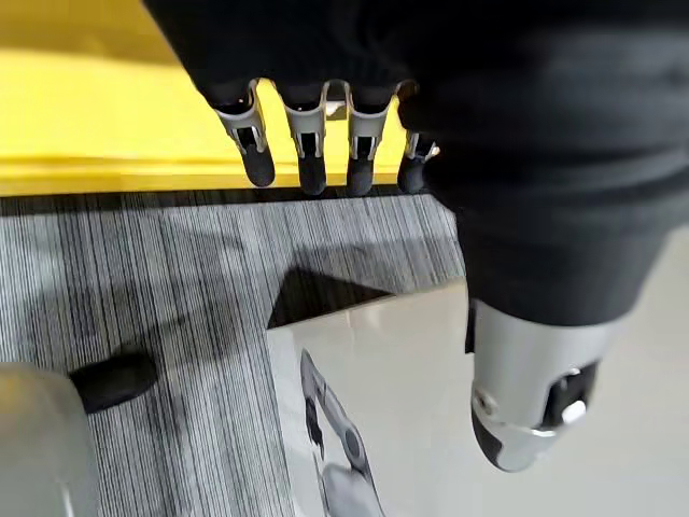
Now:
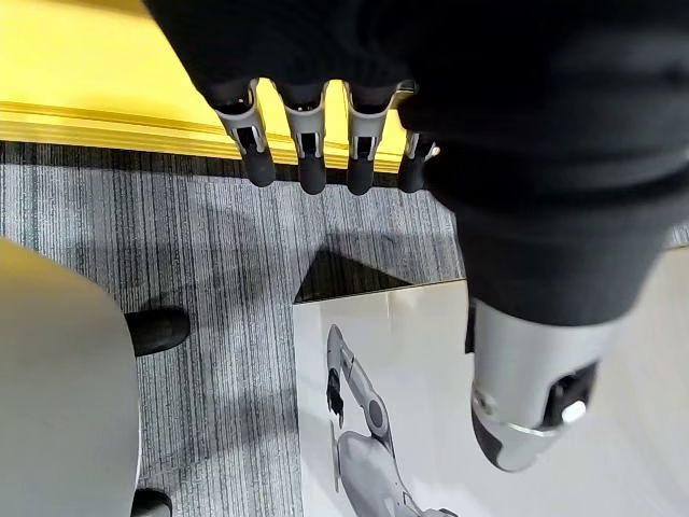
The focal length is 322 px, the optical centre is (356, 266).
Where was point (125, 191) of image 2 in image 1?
[72, 234]
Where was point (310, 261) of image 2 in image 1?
[280, 282]
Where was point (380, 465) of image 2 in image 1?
[363, 498]
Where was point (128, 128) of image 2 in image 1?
[57, 170]
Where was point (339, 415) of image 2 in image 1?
[320, 446]
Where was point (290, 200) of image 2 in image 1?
[252, 223]
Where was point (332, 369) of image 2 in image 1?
[308, 398]
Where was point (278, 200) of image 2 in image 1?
[240, 225]
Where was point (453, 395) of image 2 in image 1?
[422, 417]
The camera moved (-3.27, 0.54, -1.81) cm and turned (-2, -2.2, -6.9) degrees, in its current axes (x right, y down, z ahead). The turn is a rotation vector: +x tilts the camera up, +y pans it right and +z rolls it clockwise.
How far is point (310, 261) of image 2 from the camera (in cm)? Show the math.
Same point in image 1: (280, 282)
Lens distortion: small
Without the rotation = (280, 282) rotated by (2, 2.2, 6.9) degrees = (292, 262)
Disparity in x = 292 - 310 = -18 px
Pixels from centre = 292 - 356 = -64 px
Depth = (focal length * move right - pixels from centre * move ahead) / disparity = (322 * (-3.27) - (-64) * (-1.81)) / (-18) = (-1052.94 - 115.84) / (-18) = -1168.78 / (-18) = 64.9 cm
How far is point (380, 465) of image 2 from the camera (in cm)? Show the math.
Same point in image 1: (363, 498)
Lens distortion: small
Without the rotation = (363, 498) rotated by (2, 2.2, 6.9) degrees = (348, 481)
Disparity in x = 348 - 380 = -32 px
Pixels from centre = 348 - 356 = -8 px
Depth = (focal length * move right - pixels from centre * move ahead) / disparity = (322 * (-3.27) - (-8) * (-1.81)) / (-32) = (-1052.94 - 14.48) / (-32) = -1067.42 / (-32) = 33.4 cm
